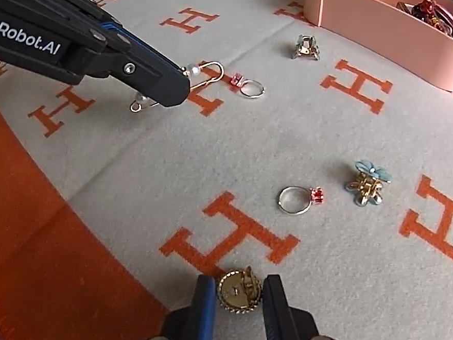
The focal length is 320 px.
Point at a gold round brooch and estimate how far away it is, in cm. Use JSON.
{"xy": [237, 293], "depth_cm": 12.8}
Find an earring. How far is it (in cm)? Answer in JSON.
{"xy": [203, 72], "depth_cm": 21.5}
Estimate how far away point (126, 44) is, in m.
0.109
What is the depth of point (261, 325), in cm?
12.5
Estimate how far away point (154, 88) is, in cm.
14.0
